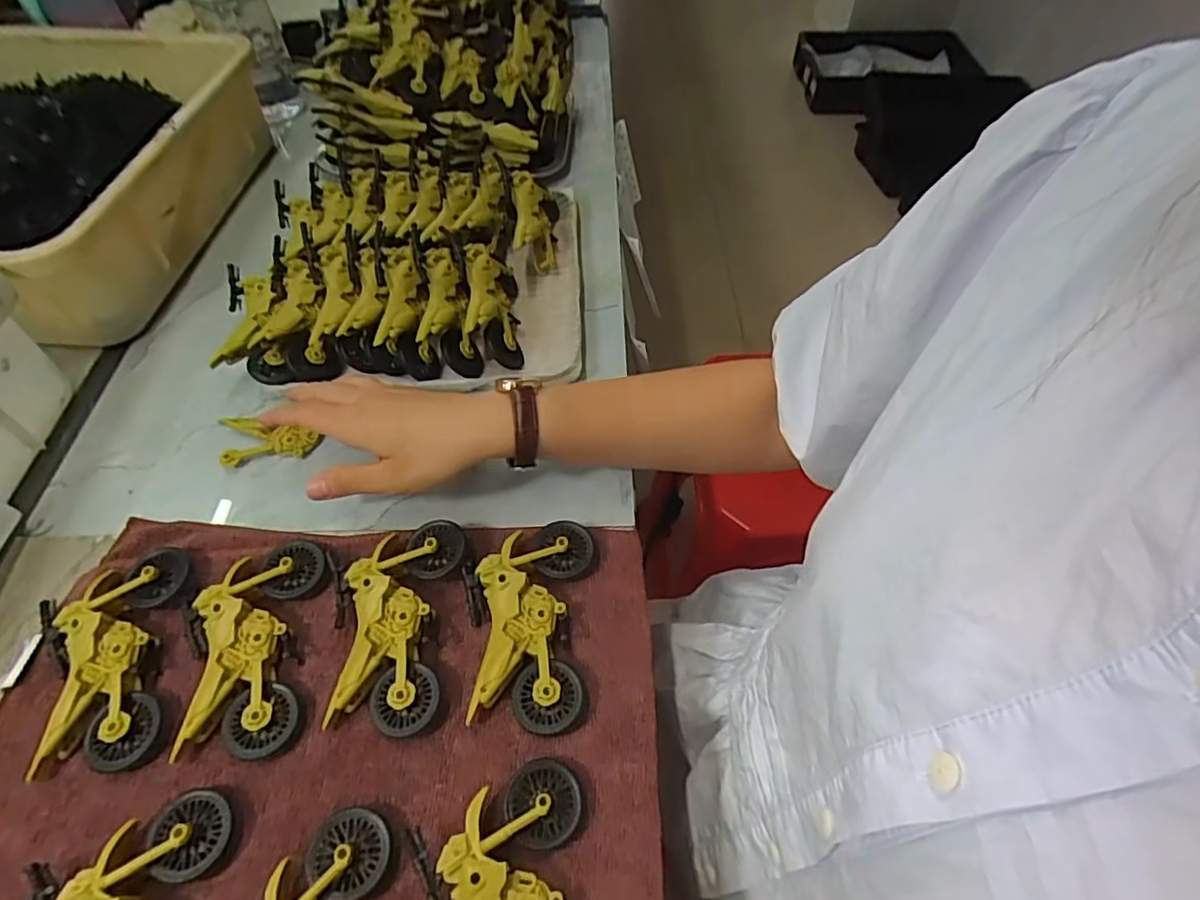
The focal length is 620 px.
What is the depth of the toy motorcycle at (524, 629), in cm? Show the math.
Edge pixels: (566, 537), (467, 726)
Physical size ≈ 12.0 cm
Size in pixels = √((566 − 467)² + (726 − 537)²) = 213 px
Distance from the camera = focal length × physical size / size in pixels = 620 × 12.0 / 213 = 34.9 cm
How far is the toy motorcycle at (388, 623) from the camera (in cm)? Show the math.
Edge pixels: (427, 536), (406, 737)
Physical size ≈ 11.2 cm
Size in pixels = √((427 − 406)² + (737 − 536)²) = 202 px
Distance from the camera = focal length × physical size / size in pixels = 620 × 11.2 / 202 = 34.4 cm
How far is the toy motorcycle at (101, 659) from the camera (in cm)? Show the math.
Edge pixels: (156, 565), (27, 780)
Physical size ≈ 13.7 cm
Size in pixels = √((156 − 27)² + (780 − 565)²) = 251 px
Distance from the camera = focal length × physical size / size in pixels = 620 × 13.7 / 251 = 33.8 cm
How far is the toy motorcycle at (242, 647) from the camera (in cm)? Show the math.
Edge pixels: (240, 558), (243, 758)
Physical size ≈ 11.1 cm
Size in pixels = √((243 − 240)² + (758 − 558)²) = 200 px
Distance from the camera = focal length × physical size / size in pixels = 620 × 11.1 / 200 = 34.4 cm
